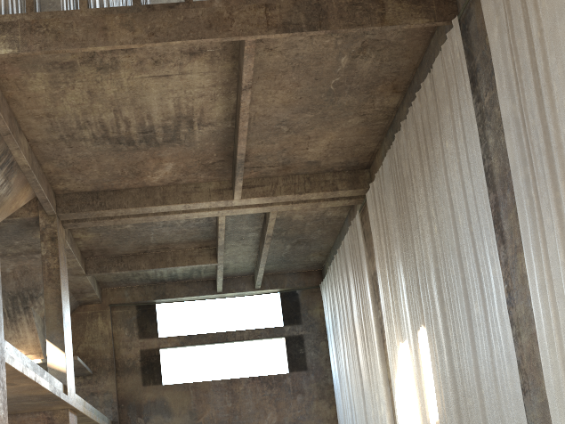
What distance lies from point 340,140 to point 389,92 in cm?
224

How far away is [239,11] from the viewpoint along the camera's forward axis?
45.3 ft

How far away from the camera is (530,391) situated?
11595 mm

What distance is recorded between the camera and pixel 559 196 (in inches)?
407

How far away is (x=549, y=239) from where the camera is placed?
1051 centimetres

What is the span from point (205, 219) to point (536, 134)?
13.5 m

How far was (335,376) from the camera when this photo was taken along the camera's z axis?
2694 centimetres

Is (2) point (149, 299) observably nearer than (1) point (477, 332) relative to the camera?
No

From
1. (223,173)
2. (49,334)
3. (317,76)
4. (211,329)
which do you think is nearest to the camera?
(317,76)

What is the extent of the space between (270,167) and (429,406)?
7397mm

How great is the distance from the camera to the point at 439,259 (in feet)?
49.5

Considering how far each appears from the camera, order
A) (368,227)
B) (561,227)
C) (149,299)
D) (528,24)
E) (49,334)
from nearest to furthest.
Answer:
(561,227), (528,24), (49,334), (368,227), (149,299)

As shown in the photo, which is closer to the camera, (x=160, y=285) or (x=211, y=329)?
(x=160, y=285)

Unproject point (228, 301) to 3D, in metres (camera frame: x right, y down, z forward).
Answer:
(-4.04, 6.63, 58.23)

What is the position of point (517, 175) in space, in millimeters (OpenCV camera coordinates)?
(3314, -475, 11532)

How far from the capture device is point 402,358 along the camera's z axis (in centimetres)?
1792

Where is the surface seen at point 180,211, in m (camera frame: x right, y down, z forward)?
(-2.71, -0.01, 20.95)

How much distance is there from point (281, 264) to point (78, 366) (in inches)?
316

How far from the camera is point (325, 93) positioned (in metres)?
17.0

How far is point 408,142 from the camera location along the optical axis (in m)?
16.8

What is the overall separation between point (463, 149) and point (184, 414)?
1747 cm

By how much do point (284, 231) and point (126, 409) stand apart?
896 centimetres

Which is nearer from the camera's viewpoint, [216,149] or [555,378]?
[555,378]
